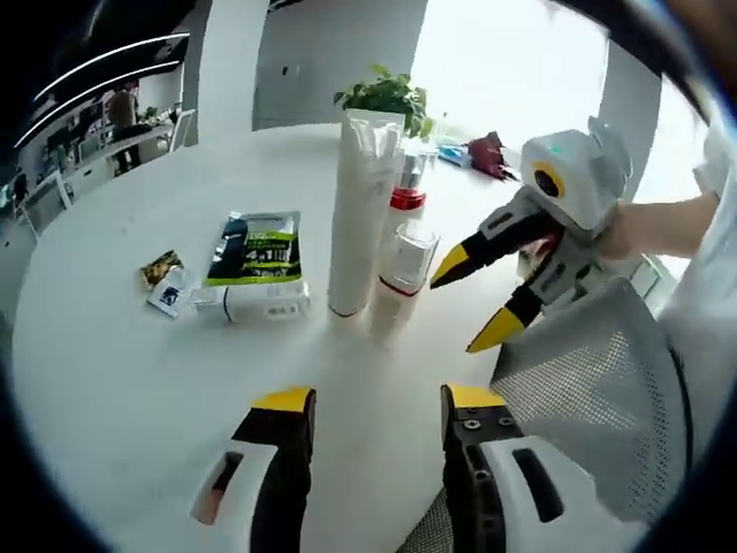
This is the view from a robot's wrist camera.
Operator: Can you tell how far point [374, 439] is from the camera? (in cm)
Robot: 15.8 cm
Operator: Measure how much further back point [306, 210] is relative to point [253, 426]. (in cm)
Robot: 32.4 cm
Operator: Which is at less depth: point [194, 326] or point [288, 123]?
Robot: point [194, 326]
Operator: Depth-wise, which is further back, point [567, 168] or point [248, 375]?
Robot: point [248, 375]
Operator: how far is point [253, 426] from point [306, 210] in real life
(in cm)
Robot: 37.2 cm
Operator: how far between point [567, 168] and point [288, 123]
(in cm)
Robot: 344.7 cm
Operator: Distance from point [248, 375] to point [374, 439]? (in cm)
Robot: 11.7 cm
